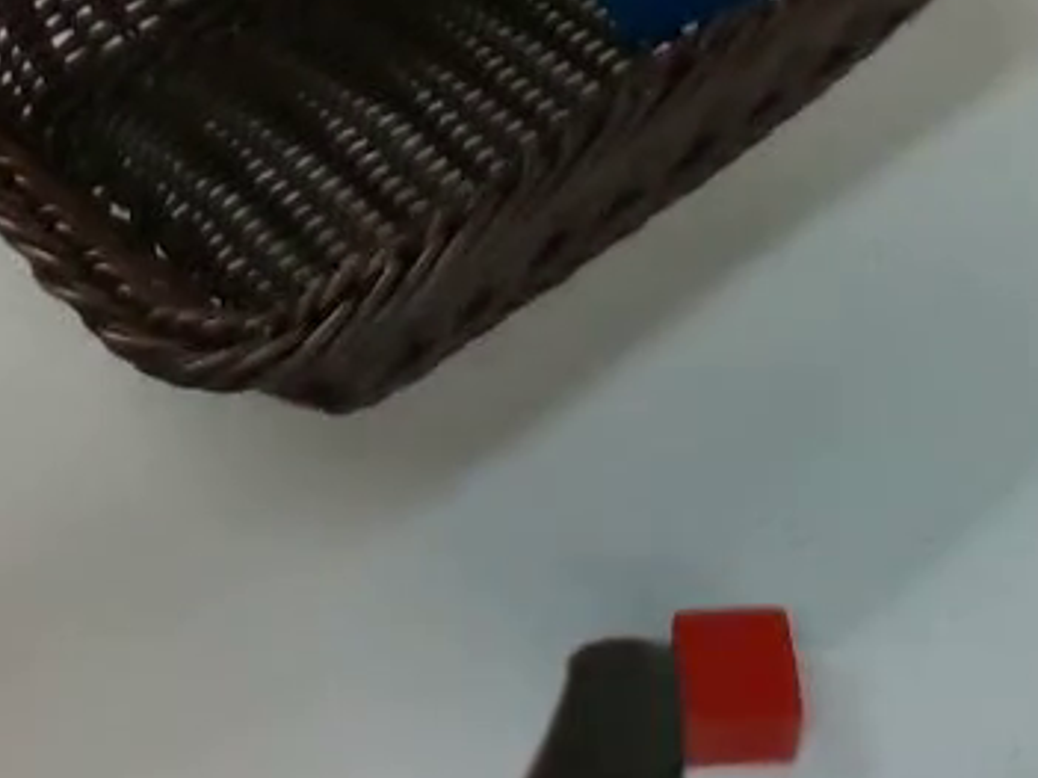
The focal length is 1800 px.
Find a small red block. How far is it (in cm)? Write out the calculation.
Location: (737, 681)
Opposite edges: (734, 611), (742, 764)
Apparent span = √((742 - 734)² + (764 - 611)²) = 153 px
True span ≈ 3.8 cm
Distance = focal length · true span / apparent span = 1800 · 3.8 / 153 = 44.7 cm
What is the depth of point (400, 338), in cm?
44.4
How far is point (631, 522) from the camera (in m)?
0.48
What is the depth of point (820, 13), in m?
0.47
